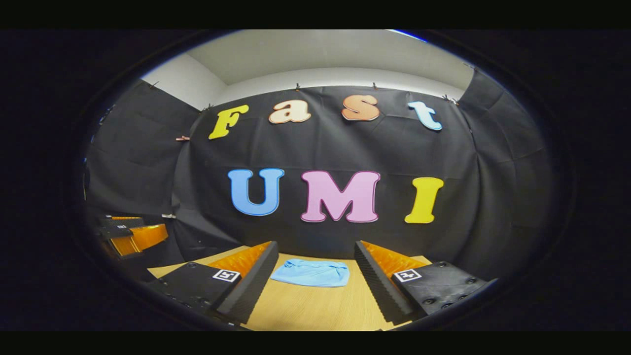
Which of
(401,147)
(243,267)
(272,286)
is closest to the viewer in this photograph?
(243,267)

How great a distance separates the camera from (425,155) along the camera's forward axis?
59.9 cm

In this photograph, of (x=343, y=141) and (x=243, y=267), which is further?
(x=343, y=141)

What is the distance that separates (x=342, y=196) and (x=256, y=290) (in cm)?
64.2

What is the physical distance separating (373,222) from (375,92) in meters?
0.822

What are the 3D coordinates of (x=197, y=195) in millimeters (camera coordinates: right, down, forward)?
(-701, 44, 663)

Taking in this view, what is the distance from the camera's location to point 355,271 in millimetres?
664

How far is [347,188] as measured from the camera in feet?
2.247

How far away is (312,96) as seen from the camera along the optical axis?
683 millimetres

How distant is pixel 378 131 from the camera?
63.6cm

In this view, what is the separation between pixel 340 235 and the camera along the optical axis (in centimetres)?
72.0

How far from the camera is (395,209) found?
2.170 ft

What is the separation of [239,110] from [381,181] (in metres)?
0.926

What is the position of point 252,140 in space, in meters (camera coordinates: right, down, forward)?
(-0.342, -0.298, 0.713)

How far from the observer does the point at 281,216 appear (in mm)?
748

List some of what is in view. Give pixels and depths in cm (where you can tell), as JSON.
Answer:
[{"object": "light blue shirt", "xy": [310, 272], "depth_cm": 64.1}, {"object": "wooden table", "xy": [315, 308]}]

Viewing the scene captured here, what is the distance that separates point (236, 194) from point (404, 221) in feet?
3.021

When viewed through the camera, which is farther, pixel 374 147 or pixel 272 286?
pixel 374 147
